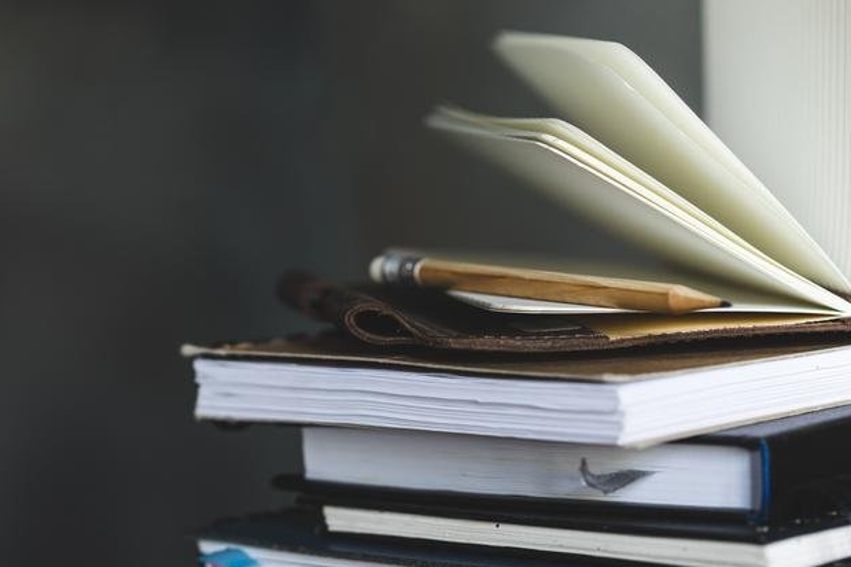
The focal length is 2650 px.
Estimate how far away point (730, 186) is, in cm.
65.2
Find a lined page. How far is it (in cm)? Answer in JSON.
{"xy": [810, 84], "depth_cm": 67.2}
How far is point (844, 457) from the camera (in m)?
0.625
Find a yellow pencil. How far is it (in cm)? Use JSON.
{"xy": [538, 284], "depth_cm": 66.1}
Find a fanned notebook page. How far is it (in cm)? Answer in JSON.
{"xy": [662, 140], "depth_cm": 65.7}
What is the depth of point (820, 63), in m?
0.668
